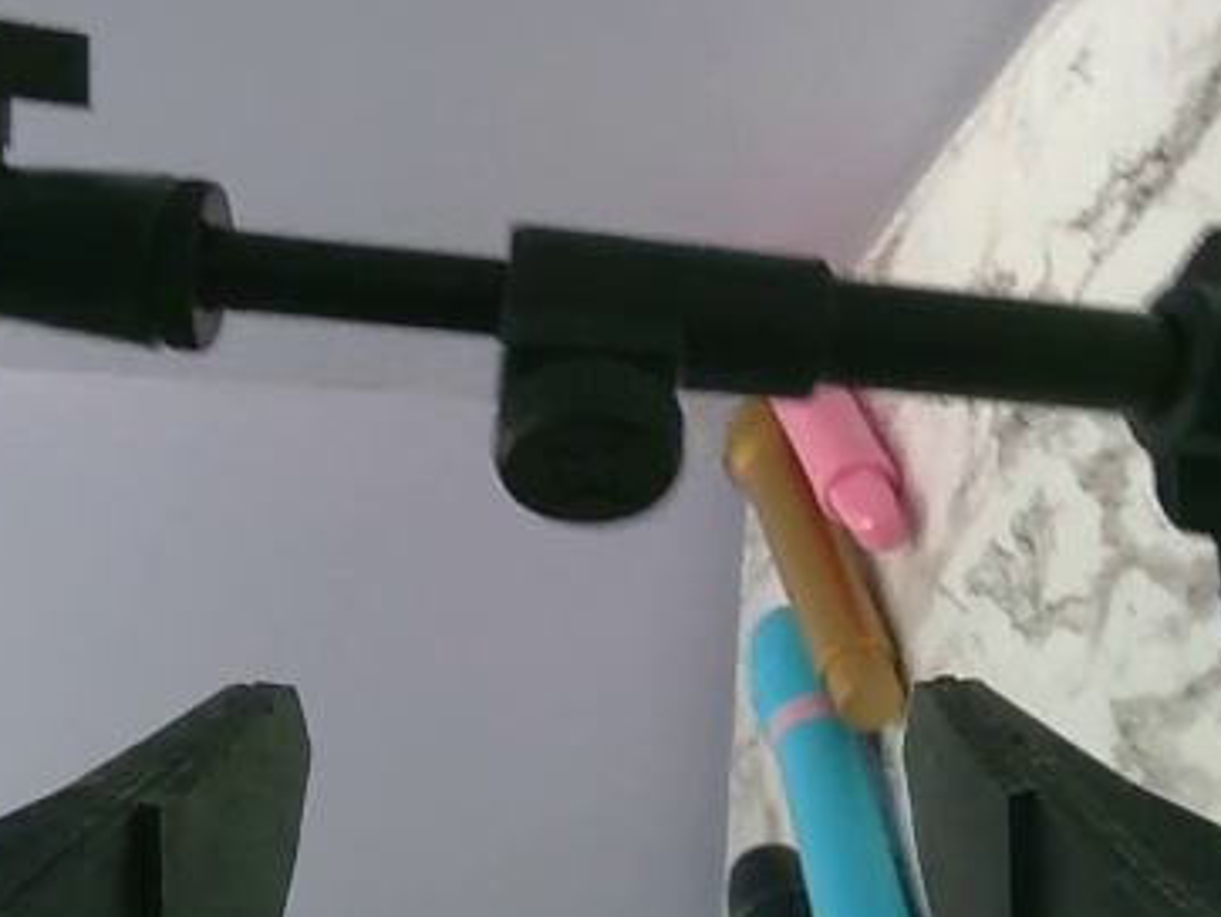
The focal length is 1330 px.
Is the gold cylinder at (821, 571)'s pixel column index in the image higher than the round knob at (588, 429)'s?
yes
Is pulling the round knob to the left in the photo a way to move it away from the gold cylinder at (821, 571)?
yes
